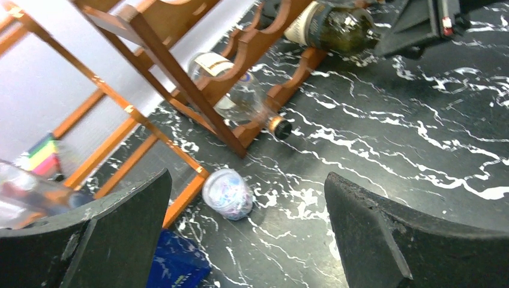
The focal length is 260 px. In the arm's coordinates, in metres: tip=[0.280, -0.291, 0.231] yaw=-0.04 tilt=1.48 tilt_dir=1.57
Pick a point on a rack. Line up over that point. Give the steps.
Rack: at (20, 25)
Spot straight below the gripper: (310, 253)
Error right in the picture ~ -0.218 m
Error up in the picture ~ 0.176 m
Picture right, in the arm's axes = (cos(yaw), sin(yaw)) = (cos(-0.04), sin(-0.04)) = (0.999, -0.040)
Picture up, in the arm's axes = (-sin(yaw), cos(yaw)) = (0.040, 0.999)
Move = error right * picture right + error up * picture up = -0.218 * (0.999, -0.040) + 0.176 * (0.040, 0.999) = (-0.211, 0.185) m
Goal = tip + move = (0.280, -0.291) + (-0.211, 0.185) = (0.069, -0.106) m
Distance to move = sqrt((-0.211)**2 + 0.185**2) = 0.281 m
Lined up before the move (within 0.02 m)? 0.281 >= 0.02, so no
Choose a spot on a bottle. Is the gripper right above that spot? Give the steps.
Bottle: at (240, 107)
Spot straight below the gripper: (310, 253)
Error right in the picture ~ -0.078 m
Error up in the picture ~ 0.227 m
Picture right, in the arm's axes = (cos(yaw), sin(yaw)) = (cos(-0.04), sin(-0.04)) = (0.999, -0.040)
Picture up, in the arm's axes = (-sin(yaw), cos(yaw)) = (0.040, 0.999)
Move = error right * picture right + error up * picture up = -0.078 * (0.999, -0.040) + 0.227 * (0.040, 0.999) = (-0.069, 0.230) m
Goal = tip + move = (0.280, -0.291) + (-0.069, 0.230) = (0.211, -0.061) m
Distance to move = sqrt((-0.069)**2 + 0.230**2) = 0.240 m
Lined up (within 0.02 m)? 0.240 >= 0.02, so no
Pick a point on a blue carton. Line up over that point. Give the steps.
Blue carton: at (180, 265)
Spot straight below the gripper: (310, 253)
Error right in the picture ~ -0.147 m
Error up in the picture ~ -0.014 m
Picture right, in the arm's axes = (cos(yaw), sin(yaw)) = (cos(-0.04), sin(-0.04)) = (0.999, -0.040)
Picture up, in the arm's axes = (-sin(yaw), cos(yaw)) = (0.040, 0.999)
Move = error right * picture right + error up * picture up = -0.147 * (0.999, -0.040) + (-0.014) * (0.040, 0.999) = (-0.147, -0.008) m
Goal = tip + move = (0.280, -0.291) + (-0.147, -0.008) = (0.133, -0.299) m
Distance to move = sqrt((-0.147)**2 + (-0.008)**2) = 0.147 m
Lined up before the move (within 0.02 m)? 0.147 >= 0.02, so no
